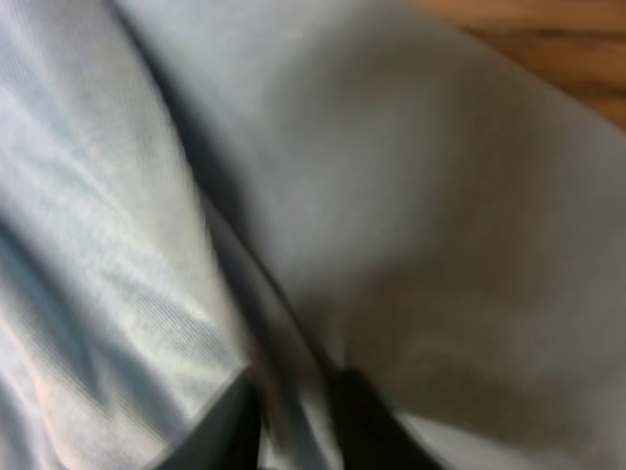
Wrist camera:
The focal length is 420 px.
Query: Estimate the camera's range to the point at (140, 200).
Options: 69 millimetres | 101 millimetres
Result: 101 millimetres
Query: Distance of the point at (446, 328) from the lens?
Options: 55 millimetres | 93 millimetres
Result: 93 millimetres
Query: Quick one: depth of the point at (387, 115)?
Options: 82 millimetres | 23 millimetres | 44 millimetres
Result: 82 millimetres
Query: Which sits in front relative to the camera, the point at (111, 316) or the point at (510, 349)?
Options: the point at (510, 349) | the point at (111, 316)
Result: the point at (510, 349)
